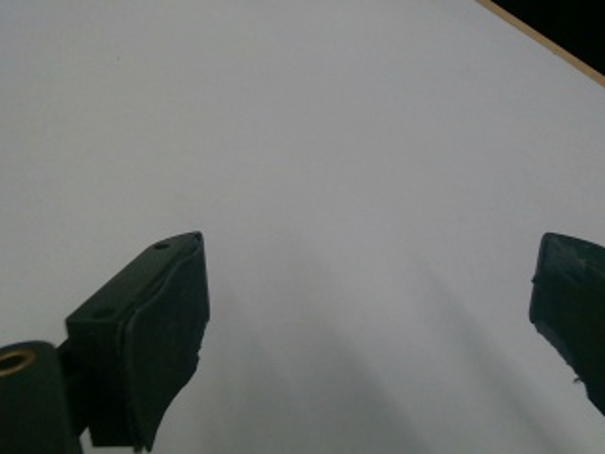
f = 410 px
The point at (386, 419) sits 11.9 cm from the camera.
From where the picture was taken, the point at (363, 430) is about 11.6 cm away.
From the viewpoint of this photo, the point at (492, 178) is 20.8 cm away.
